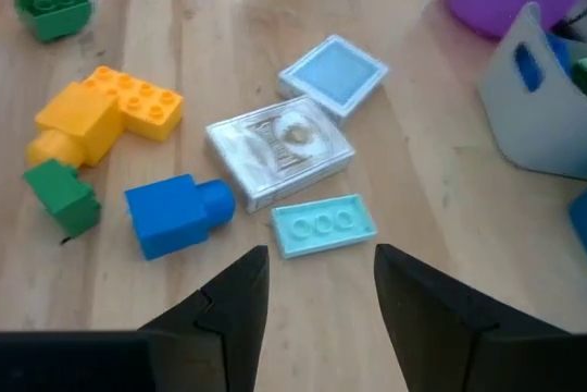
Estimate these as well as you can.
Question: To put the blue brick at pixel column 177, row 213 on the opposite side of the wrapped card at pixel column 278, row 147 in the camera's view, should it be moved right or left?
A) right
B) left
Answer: A)

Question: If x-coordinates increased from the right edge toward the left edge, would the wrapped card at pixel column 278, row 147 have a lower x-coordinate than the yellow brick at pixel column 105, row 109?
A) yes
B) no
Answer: A)

